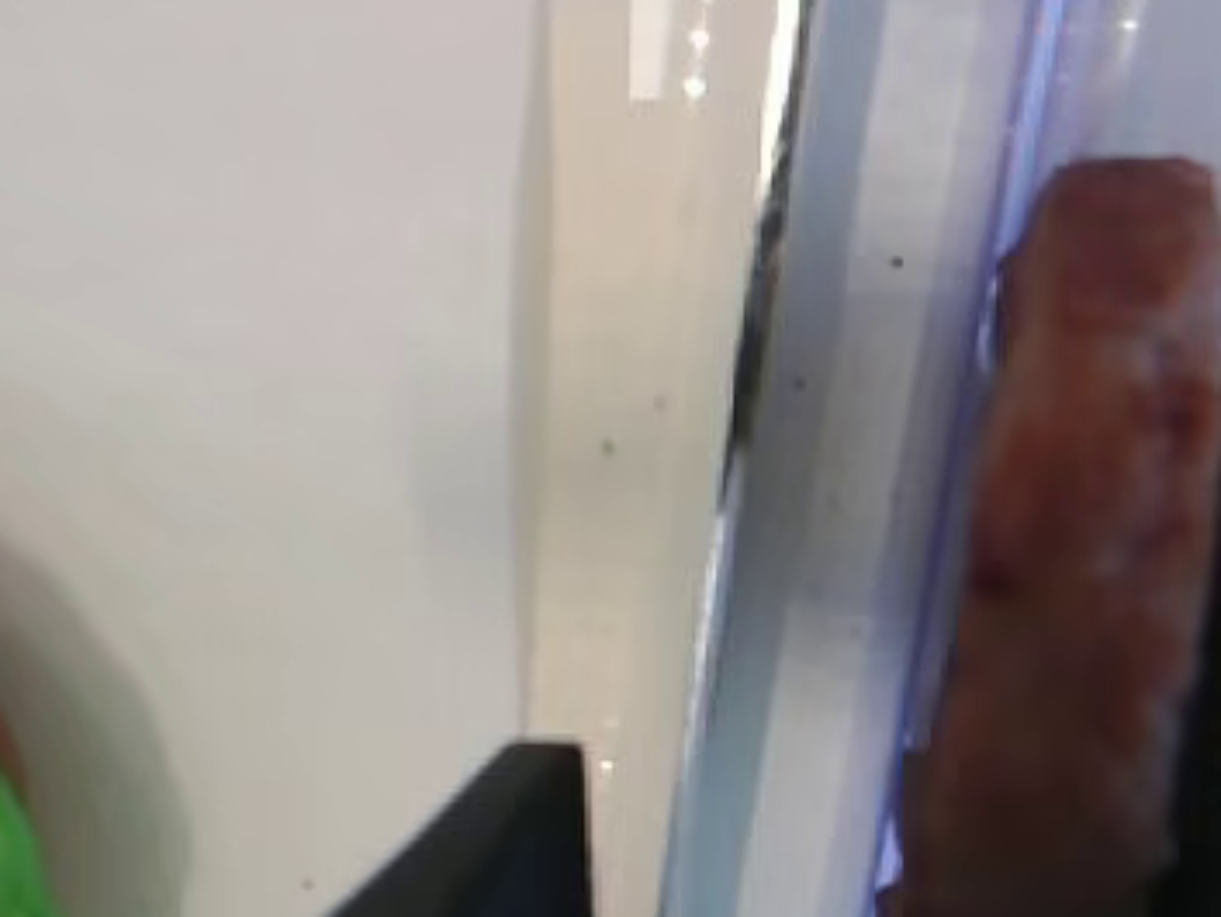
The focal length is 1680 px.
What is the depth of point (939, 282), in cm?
18.3
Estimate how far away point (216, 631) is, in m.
0.194
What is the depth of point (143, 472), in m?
0.187
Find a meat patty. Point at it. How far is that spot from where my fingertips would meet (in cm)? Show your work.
Where the fingertips would meet: pixel (850, 852), depth ≈ 12.2 cm
Meat patty: pixel (1035, 804), depth ≈ 10.1 cm
Ahead = object depth − fingertip depth = 10.1 − 12.2 = -2.1 cm
Right of the fingertips ≈ 1.1 cm
Down from the fingertips ≈ -0.7 cm
Straight-line distance = √(ahead² + right² + down²) = √((-2.1)² + 1.1² + (-0.7)²) = 2.5 cm
